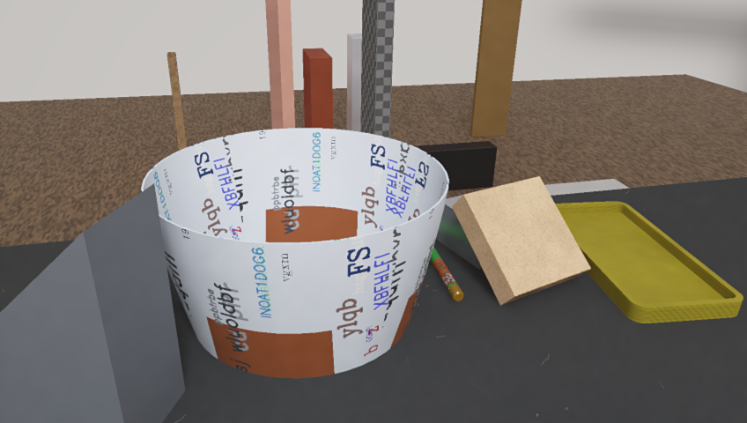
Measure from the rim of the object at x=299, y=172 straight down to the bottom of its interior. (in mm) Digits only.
110

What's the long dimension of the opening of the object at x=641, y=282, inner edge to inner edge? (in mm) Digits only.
180

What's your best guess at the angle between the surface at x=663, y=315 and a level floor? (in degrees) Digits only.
90

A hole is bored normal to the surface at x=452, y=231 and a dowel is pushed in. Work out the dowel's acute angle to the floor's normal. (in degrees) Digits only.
90

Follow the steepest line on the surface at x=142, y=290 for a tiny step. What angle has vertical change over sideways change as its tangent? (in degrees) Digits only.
90

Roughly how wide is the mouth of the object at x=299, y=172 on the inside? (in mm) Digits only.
209

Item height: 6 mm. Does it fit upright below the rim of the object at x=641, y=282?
yes

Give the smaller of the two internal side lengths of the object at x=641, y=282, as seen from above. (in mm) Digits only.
84

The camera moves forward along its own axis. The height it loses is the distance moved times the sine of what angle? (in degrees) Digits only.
25

